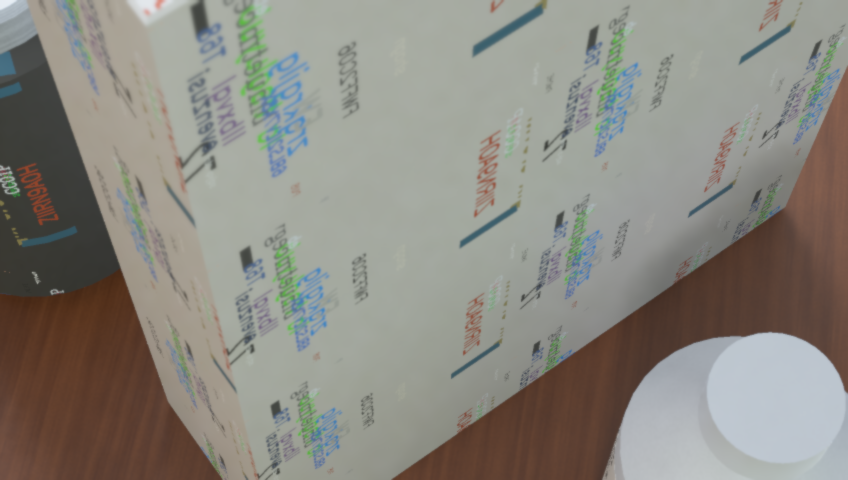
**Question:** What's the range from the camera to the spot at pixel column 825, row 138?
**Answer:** The distance between the camera and the spot at pixel column 825, row 138 comes out to 54.7 centimeters.

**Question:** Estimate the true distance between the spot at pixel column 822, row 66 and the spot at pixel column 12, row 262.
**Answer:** distance from the spot at pixel column 822, row 66 to the spot at pixel column 12, row 262 is roughly 22.8 centimeters

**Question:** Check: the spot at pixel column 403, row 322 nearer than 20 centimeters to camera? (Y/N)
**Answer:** N

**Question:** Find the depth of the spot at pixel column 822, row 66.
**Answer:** The depth of the spot at pixel column 822, row 66 is 44.7 centimeters.

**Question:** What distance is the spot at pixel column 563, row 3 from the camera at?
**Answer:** The spot at pixel column 563, row 3 lies at roughly 31.9 centimeters from the camera.

